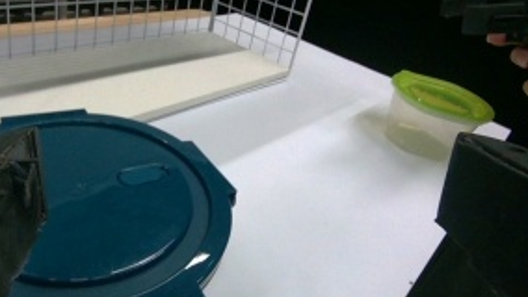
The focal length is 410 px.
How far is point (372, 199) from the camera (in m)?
0.352
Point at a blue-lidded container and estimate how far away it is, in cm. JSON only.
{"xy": [106, 296], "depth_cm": 15.2}
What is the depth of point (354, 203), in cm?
34.3
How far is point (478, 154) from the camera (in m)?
0.079
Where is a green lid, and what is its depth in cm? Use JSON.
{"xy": [432, 95], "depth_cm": 45.4}
